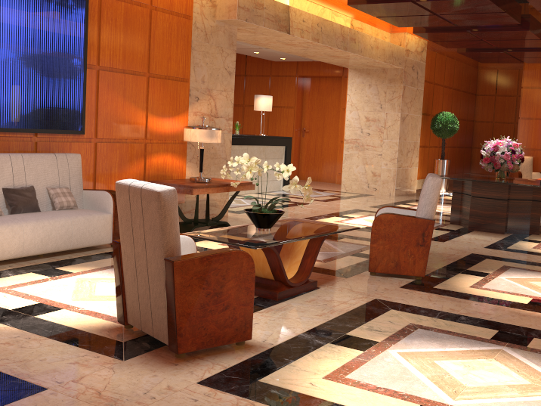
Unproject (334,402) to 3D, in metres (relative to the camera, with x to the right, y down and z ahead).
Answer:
(0.31, 0.98, 3.29)

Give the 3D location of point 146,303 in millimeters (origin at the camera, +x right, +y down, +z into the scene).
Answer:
(-723, 588, 3966)

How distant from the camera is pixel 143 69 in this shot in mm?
8009

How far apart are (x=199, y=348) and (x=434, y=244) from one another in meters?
5.04

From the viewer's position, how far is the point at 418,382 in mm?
3609

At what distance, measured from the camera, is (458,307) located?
5235 mm

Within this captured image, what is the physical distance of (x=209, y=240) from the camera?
4.87 metres

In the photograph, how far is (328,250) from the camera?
742 cm

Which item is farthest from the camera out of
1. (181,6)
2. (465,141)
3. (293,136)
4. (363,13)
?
(465,141)

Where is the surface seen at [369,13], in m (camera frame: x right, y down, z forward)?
(1.62, -3.12, 10.89)

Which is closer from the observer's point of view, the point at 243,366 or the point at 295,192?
the point at 243,366

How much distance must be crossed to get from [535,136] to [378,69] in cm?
547

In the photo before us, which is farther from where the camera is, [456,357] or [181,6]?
[181,6]

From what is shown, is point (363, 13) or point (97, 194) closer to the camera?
point (97, 194)

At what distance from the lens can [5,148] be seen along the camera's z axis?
6.55 meters

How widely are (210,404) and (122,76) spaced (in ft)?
17.4

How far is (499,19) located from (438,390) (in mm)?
8673

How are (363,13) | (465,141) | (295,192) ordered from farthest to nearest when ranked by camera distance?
1. (465,141)
2. (363,13)
3. (295,192)

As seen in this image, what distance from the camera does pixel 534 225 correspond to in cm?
957

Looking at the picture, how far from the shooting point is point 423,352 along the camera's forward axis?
13.5 feet

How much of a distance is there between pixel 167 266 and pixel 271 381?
83 cm

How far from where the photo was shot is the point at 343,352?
403 cm

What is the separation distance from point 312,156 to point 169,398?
1435 cm
